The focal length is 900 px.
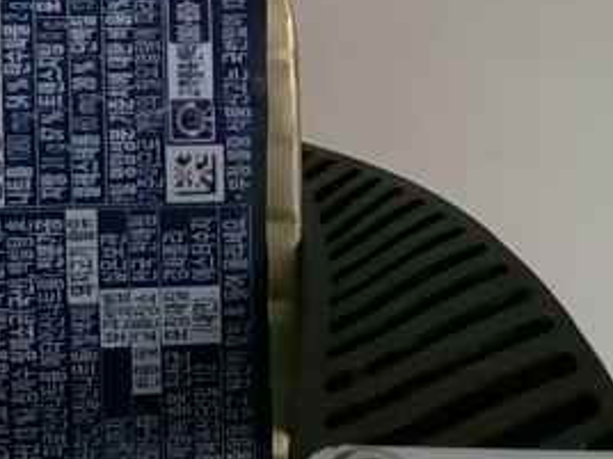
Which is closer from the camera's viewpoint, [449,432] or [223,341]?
[449,432]

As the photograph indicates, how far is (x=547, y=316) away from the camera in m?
0.100

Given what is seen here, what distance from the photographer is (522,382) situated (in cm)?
9.3

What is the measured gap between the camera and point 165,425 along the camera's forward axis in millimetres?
107

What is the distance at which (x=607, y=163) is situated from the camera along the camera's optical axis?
261 mm

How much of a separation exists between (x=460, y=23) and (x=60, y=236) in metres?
0.175

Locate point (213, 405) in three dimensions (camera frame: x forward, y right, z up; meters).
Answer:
(0.108, -0.011, -0.021)

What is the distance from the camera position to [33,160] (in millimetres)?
99

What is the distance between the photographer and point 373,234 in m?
0.113

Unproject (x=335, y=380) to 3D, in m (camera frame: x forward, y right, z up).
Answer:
(0.092, 0.003, -0.015)

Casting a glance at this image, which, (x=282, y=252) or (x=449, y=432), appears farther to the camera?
(x=282, y=252)

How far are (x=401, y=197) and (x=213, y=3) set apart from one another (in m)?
0.036

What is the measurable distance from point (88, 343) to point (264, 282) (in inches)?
0.87

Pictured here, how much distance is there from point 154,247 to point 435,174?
0.511 feet

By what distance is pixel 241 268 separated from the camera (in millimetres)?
107

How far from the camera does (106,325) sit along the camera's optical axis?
103 millimetres

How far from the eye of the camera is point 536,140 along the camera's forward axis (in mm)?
256

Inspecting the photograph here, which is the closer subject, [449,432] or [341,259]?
[449,432]

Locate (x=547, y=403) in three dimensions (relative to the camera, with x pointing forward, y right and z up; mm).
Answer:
(89, 22, -16)
